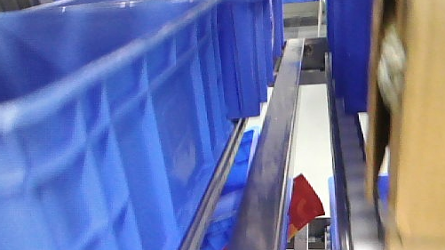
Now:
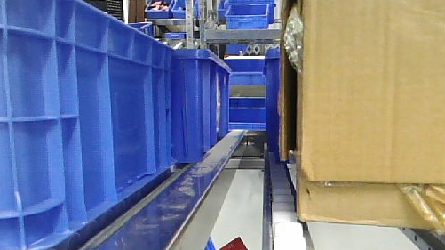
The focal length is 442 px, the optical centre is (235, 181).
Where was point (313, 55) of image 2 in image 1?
[418, 98]
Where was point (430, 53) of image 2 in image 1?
out of view
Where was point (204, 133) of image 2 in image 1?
[260, 78]
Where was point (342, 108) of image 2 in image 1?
out of view
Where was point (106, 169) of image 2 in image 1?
[164, 212]
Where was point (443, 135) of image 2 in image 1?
out of view
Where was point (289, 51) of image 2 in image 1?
[383, 86]
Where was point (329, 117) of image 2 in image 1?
[436, 170]
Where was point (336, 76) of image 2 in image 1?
out of view
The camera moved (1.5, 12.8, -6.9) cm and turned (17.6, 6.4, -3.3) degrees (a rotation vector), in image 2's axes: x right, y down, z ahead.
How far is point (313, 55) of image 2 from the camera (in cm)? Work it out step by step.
Same point in image 1: (418, 98)
Lens distortion: small
Corrected for the turn = (418, 98) rotated by (-17.6, -6.4, 3.3) degrees = (362, 244)
Disparity in y = 244 - 55 = 189 px
Pixels from centre = 244 - 181 = 63 px
Depth = (focal length × move down - pixels from centre × move ahead) / disparity = (442 × 12.8 - 63 × (-6.9)) / 189 = (5657.6 - (-434.7)) / 189 = 6092.3 / 189 = 32.2 cm
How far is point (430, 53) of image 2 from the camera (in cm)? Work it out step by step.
Same point in image 1: out of view, so can't triangulate
Depth by eye ≈ 31.2 cm
